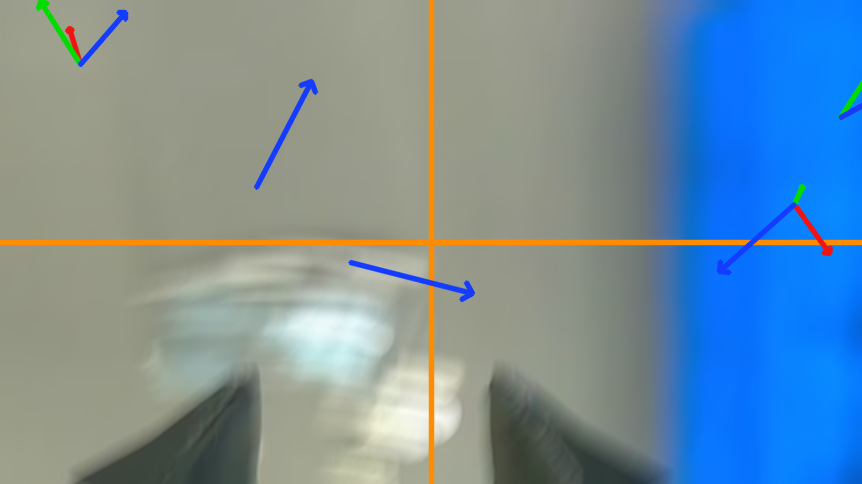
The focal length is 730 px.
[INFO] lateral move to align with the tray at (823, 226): Right: 17.3 cm.
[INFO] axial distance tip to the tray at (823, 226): 12.1 cm.
